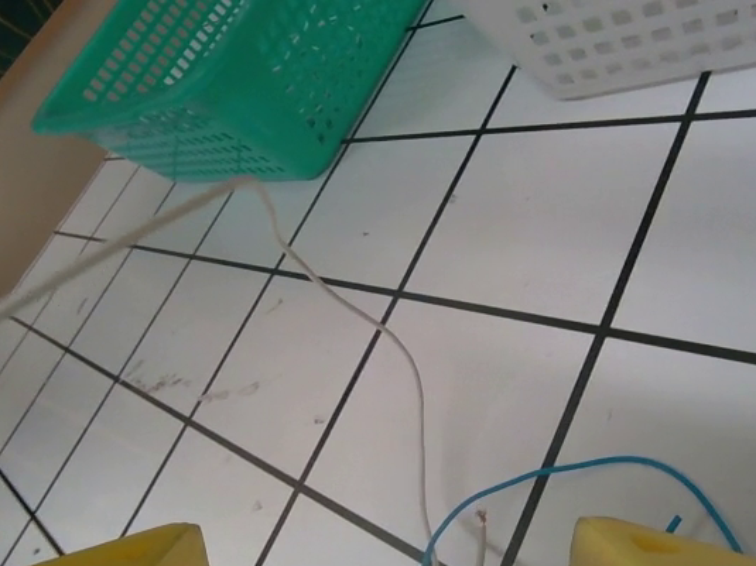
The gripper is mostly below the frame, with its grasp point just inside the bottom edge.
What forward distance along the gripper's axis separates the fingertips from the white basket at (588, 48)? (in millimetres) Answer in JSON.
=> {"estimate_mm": 183}
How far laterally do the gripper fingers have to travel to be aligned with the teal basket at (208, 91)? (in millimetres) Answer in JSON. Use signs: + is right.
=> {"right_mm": -83}
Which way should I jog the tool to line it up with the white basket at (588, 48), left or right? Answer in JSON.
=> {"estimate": "right"}
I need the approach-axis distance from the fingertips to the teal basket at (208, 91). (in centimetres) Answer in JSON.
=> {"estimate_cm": 22.4}
